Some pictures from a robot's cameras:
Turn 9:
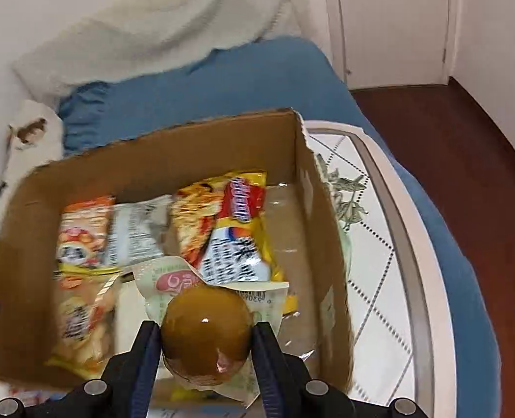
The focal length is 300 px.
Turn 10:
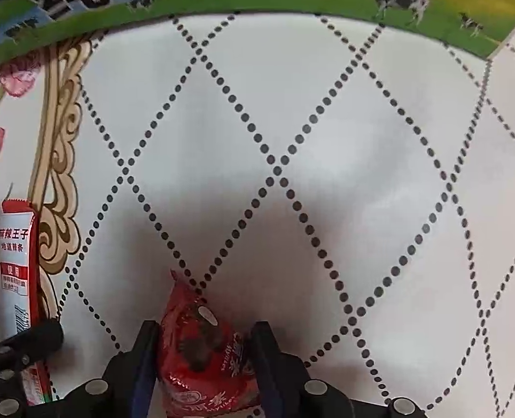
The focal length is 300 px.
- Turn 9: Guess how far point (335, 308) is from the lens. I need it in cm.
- 19.8 cm
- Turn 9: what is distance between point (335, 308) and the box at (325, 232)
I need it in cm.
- 6.2 cm
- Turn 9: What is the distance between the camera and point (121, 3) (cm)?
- 110.7 cm
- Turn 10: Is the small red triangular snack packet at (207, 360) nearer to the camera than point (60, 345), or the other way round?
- The small red triangular snack packet at (207, 360)
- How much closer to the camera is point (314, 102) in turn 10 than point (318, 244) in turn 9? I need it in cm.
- 16.1 cm
